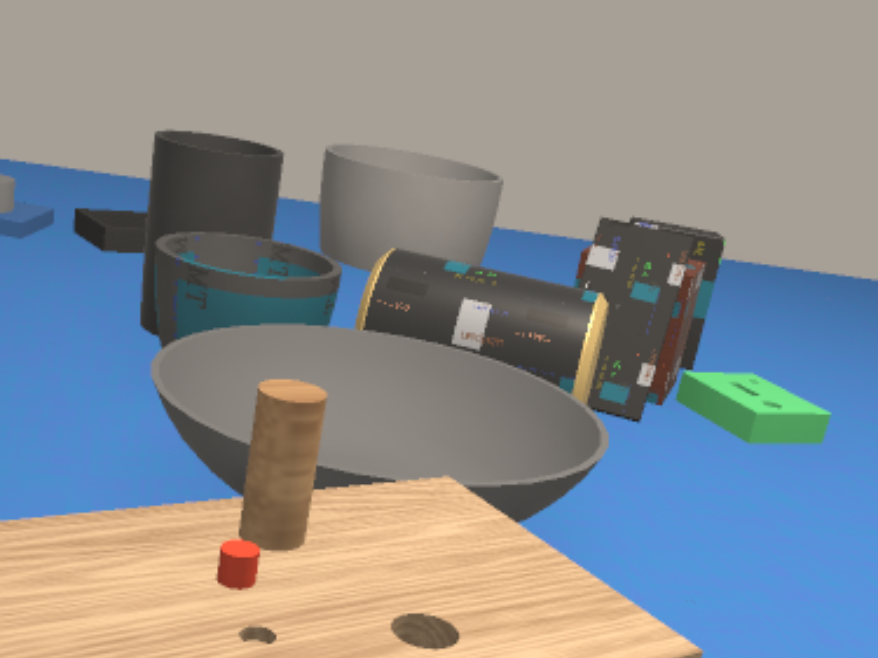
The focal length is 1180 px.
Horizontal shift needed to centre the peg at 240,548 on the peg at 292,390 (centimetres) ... 2.7 centimeters
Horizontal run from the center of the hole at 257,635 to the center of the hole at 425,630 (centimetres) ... 3.9 centimeters
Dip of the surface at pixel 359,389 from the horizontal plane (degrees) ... 47 deg
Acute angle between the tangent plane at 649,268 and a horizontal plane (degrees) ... 60 deg
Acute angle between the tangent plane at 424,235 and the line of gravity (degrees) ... 5 deg
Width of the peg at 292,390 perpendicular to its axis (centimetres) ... 1.7 centimeters
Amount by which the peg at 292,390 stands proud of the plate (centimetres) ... 4.0 centimeters
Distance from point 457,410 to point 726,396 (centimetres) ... 19.4 centimeters
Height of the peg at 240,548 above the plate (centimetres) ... 0.8 centimeters
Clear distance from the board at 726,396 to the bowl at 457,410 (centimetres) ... 16.7 centimeters
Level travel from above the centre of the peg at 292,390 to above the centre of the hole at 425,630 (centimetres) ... 5.4 centimeters
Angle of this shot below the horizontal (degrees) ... 14 deg
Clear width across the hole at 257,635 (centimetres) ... 0.8 centimeters
